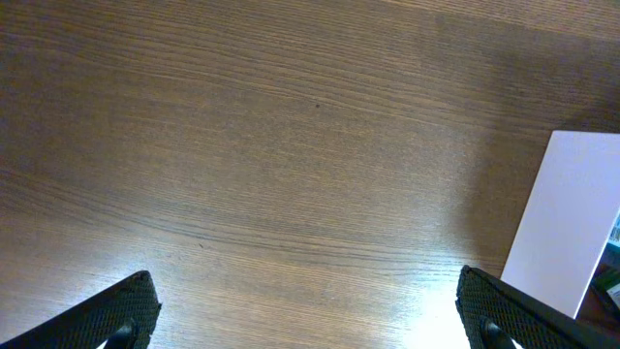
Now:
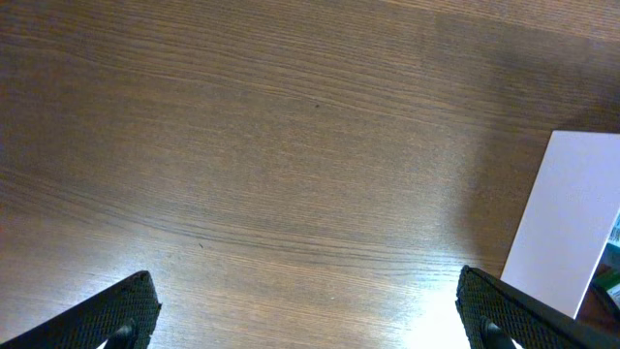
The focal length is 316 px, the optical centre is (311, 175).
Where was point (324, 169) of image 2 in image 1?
[324, 169]
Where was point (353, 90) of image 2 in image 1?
[353, 90]
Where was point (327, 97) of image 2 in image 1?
[328, 97]
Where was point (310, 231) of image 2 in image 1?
[310, 231]
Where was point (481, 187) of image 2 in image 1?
[482, 187]
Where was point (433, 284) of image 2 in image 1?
[433, 284]
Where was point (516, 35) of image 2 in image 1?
[517, 35]
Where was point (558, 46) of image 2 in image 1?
[558, 45]
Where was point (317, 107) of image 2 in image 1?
[317, 107]
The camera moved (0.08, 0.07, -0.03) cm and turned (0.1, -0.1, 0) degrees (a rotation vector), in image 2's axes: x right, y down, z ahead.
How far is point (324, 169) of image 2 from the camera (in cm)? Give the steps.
Match in image 1: (324, 169)
Lens distortion: small
Corrected for the turn = (324, 169) rotated by (-0.1, 0.1, 0) degrees = (325, 170)
Disparity in x = 325 - 324 = 1 px, too small to triangulate
Depth ≈ 32.8 cm
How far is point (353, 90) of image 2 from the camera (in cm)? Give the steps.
Match in image 1: (353, 90)
Lens distortion: small
Corrected for the turn = (353, 90) rotated by (-0.1, 0.1, 0) degrees = (354, 91)
Disparity in x = 354 - 353 = 1 px, too small to triangulate
Depth ≈ 31.3 cm
